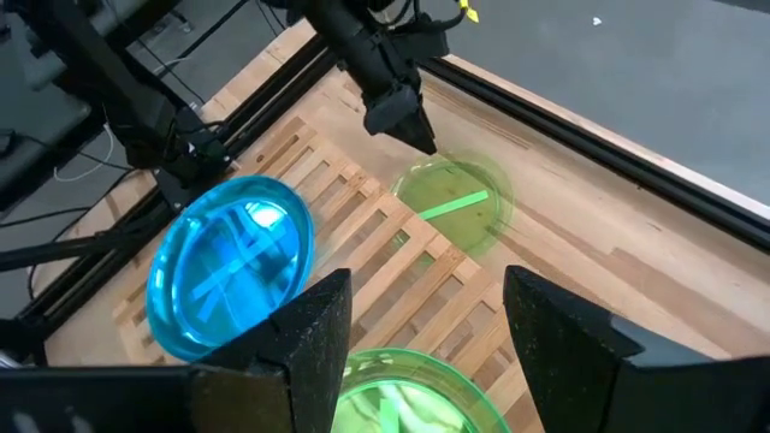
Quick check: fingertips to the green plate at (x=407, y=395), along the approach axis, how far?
3.6 inches.
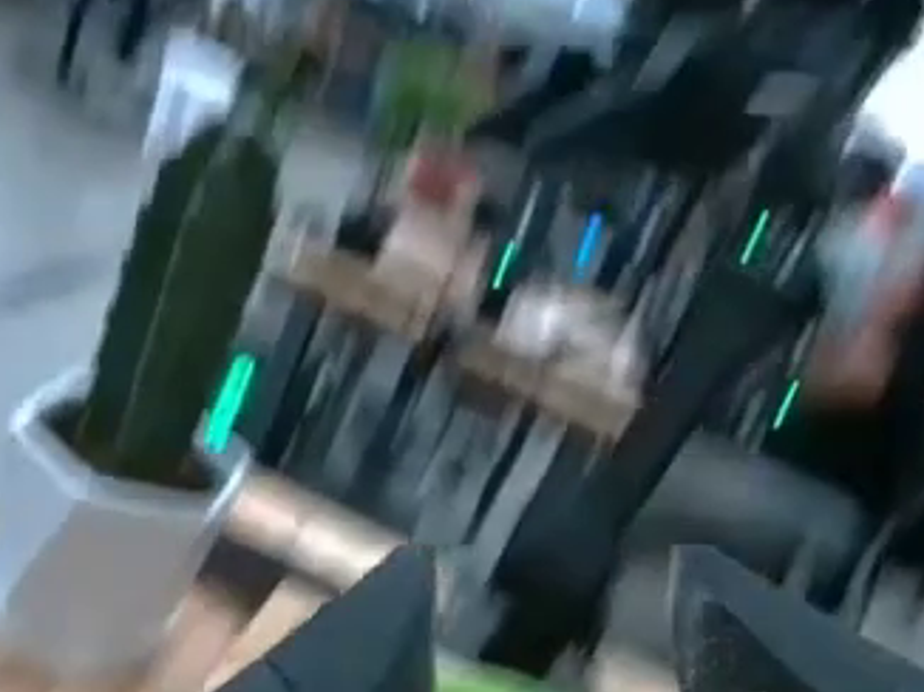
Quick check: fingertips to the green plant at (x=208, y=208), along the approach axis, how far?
16.0 inches.
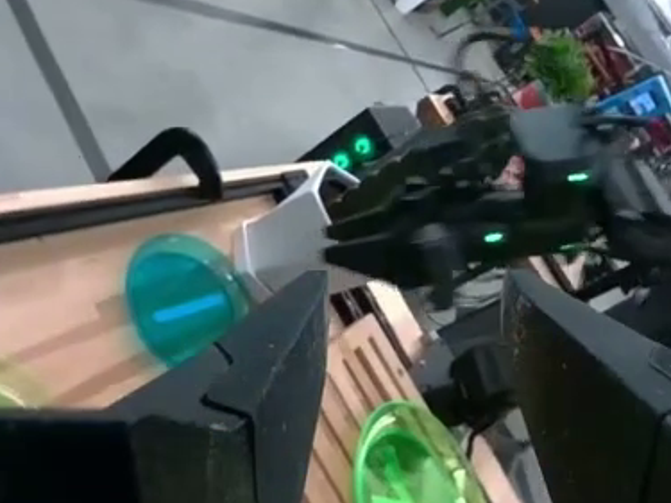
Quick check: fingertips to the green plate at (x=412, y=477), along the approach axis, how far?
9.5 inches.
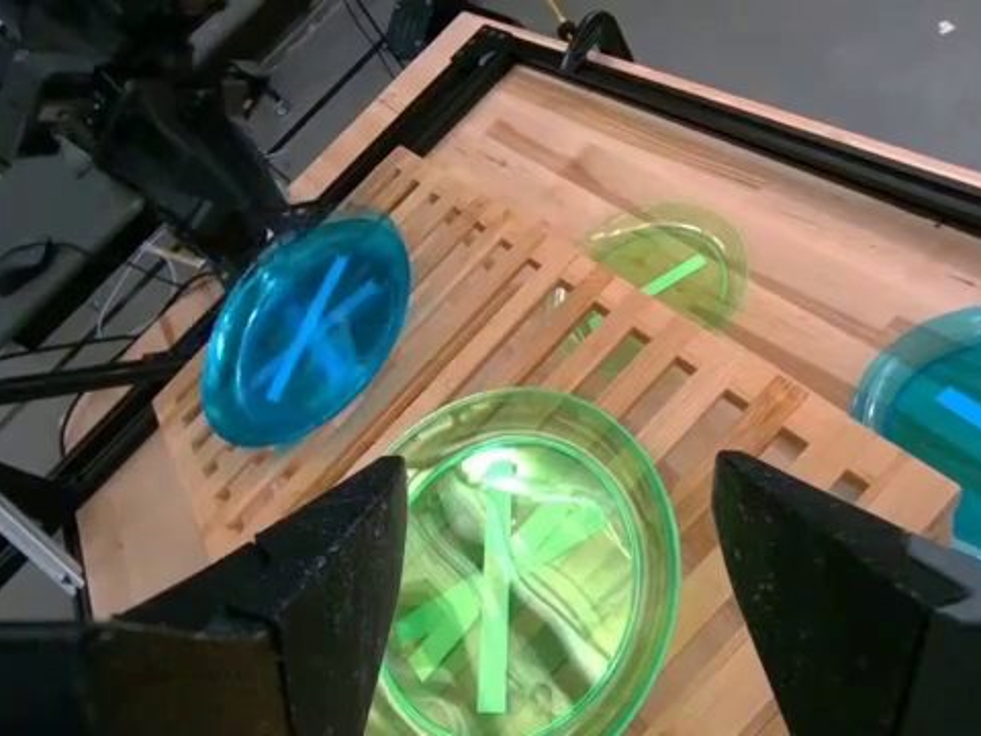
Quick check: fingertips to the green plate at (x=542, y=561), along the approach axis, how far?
4.9 inches.
